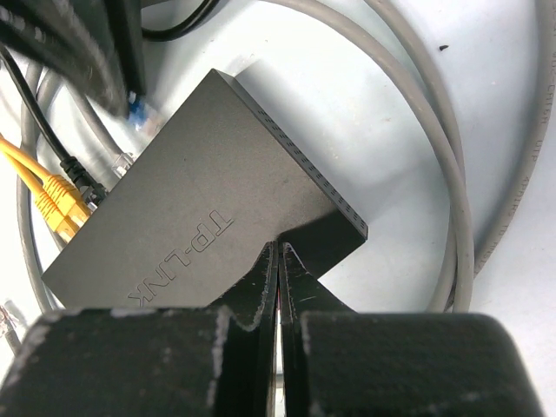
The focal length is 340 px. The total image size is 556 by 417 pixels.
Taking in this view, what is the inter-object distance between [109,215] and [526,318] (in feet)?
0.697

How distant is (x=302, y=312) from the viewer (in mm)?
77

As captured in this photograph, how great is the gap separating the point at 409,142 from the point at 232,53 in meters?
0.097

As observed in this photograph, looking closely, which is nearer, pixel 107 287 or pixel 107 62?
pixel 107 62

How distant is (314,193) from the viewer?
0.149m

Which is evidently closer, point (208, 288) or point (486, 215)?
point (486, 215)

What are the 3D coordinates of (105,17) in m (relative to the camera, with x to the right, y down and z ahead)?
(-0.070, -0.076, 0.133)

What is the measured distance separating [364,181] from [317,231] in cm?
3.6

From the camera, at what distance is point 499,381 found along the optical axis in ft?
0.099

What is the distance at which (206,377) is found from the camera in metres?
0.031

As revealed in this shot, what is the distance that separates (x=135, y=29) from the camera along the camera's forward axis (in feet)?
0.493

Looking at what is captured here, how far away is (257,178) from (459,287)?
102mm

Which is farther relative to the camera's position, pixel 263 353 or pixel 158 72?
pixel 158 72

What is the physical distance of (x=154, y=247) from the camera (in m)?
0.178

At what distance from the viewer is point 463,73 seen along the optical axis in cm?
14.3

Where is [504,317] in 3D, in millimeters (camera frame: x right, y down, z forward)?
(105, 50, 158)

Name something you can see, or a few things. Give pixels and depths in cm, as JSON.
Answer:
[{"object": "switch", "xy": [187, 213], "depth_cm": 16.9}]

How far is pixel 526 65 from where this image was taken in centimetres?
13.7
